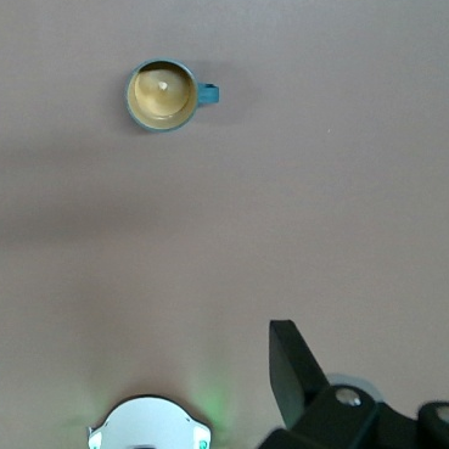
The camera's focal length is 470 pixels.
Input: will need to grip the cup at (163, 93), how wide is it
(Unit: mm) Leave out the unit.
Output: 92
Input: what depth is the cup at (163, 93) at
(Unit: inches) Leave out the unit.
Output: 24.0
